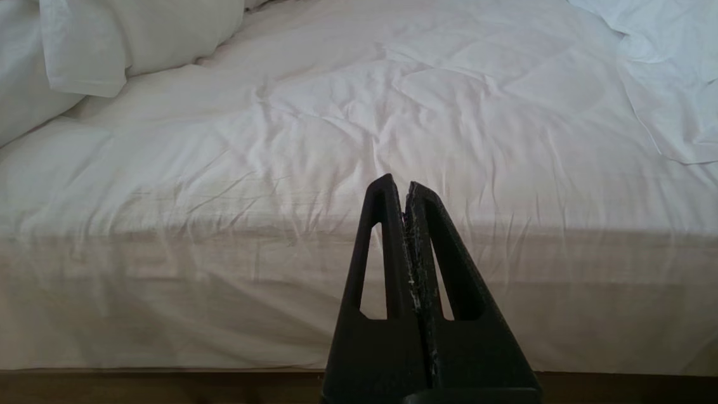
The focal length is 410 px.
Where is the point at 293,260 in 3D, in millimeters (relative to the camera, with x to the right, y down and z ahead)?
(-67, 62, 428)

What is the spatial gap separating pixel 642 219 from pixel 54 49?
0.691 meters

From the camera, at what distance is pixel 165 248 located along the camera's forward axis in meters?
0.441

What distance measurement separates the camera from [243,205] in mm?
427

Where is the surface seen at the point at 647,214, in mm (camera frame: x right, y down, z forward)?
(283, 12, 390)

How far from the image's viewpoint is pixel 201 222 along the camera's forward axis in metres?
0.429

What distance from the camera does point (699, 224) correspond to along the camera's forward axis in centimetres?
38.4

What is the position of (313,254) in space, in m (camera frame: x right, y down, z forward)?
(-0.046, 0.054, 0.422)

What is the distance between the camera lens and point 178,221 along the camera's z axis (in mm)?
432

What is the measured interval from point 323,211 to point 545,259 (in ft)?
0.747

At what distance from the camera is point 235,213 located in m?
0.426

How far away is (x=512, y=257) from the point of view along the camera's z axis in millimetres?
403

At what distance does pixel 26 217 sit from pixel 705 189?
2.315 feet

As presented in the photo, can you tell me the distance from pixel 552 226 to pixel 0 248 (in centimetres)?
57.9

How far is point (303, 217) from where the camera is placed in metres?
0.416

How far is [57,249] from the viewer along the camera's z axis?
0.448 metres

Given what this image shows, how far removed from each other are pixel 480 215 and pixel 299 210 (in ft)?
0.593

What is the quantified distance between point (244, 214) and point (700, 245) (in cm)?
45.4
